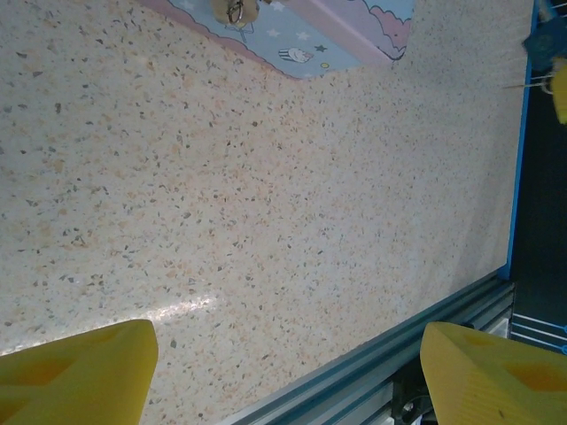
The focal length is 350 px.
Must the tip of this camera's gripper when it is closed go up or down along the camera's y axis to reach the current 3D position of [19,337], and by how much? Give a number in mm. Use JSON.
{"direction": "down", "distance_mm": 19}

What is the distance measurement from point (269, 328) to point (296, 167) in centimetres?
11.3

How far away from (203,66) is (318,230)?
0.14 metres

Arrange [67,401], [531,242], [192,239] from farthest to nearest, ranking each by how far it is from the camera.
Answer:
[531,242], [192,239], [67,401]

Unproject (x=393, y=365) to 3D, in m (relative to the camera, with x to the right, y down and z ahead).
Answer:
(0.118, 0.163, 0.365)

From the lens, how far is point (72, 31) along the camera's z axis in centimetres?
14.6

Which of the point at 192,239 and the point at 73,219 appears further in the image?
the point at 192,239

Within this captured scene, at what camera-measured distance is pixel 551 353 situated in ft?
0.23

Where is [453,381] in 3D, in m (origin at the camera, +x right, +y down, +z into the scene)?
(0.038, 0.038, 0.077)

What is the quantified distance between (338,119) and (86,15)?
0.570ft

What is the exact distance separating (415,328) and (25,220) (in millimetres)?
381

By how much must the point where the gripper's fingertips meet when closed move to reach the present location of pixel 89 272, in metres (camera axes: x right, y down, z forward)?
(-0.092, -0.006, 0.067)

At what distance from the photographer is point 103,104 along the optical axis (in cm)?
15.7

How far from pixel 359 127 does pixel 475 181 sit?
0.26m

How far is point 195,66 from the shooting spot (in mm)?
184

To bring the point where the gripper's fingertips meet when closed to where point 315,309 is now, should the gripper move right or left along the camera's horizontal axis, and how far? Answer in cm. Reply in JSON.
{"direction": "right", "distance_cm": 2.4}

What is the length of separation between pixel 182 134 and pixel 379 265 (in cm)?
22.2

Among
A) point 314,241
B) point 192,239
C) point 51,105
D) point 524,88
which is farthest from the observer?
point 524,88

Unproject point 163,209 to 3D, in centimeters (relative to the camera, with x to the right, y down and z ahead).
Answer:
(-6.3, -0.1, 18.1)

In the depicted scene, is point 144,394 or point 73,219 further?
point 73,219

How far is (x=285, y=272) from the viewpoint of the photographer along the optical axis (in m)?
0.24

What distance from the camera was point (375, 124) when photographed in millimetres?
296

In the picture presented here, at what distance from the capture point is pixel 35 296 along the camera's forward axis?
147 millimetres

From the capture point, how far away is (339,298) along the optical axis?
0.950 ft

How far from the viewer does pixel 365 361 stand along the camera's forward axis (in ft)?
1.07

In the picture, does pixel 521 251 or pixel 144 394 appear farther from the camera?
pixel 521 251

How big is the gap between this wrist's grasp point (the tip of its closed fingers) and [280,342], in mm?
167
